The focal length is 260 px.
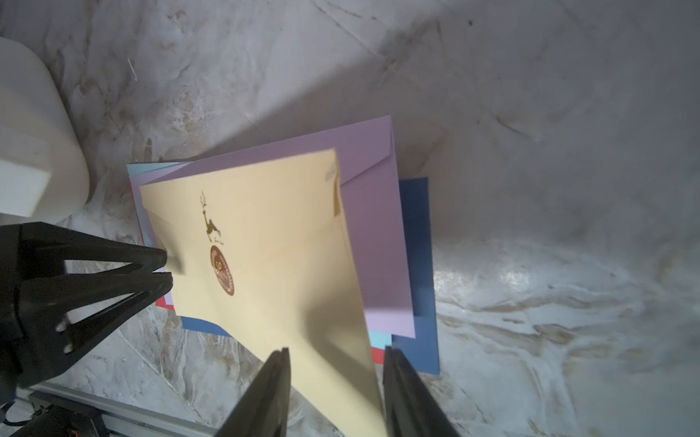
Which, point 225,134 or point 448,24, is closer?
point 448,24

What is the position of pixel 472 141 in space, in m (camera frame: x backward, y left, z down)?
(-0.125, -0.057, -0.034)

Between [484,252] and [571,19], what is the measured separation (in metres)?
0.094

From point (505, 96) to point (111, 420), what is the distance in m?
0.529

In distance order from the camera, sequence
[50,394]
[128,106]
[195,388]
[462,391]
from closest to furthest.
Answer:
[462,391] → [128,106] → [195,388] → [50,394]

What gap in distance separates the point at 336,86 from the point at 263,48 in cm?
5.0

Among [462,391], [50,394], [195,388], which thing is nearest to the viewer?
[462,391]

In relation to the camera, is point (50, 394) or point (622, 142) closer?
point (622, 142)

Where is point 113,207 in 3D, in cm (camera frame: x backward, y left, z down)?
(-22.7, 21.6, -0.9)

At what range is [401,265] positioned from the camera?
0.477ft

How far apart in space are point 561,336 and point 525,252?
0.139 feet

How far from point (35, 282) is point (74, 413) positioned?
37.1 cm

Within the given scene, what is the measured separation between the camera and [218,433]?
2.35 inches

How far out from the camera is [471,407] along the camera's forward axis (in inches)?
6.18

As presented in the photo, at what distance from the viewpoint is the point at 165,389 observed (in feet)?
0.883

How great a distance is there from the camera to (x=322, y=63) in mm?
138

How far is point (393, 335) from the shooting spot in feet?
0.527

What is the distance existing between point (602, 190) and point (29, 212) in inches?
14.17

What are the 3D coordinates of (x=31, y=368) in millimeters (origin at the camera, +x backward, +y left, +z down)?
(-138, 178, 78)

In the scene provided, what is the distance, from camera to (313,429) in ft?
0.676

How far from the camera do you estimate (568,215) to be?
12.0cm

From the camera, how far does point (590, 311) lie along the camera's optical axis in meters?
0.126

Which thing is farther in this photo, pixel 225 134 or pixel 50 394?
pixel 50 394
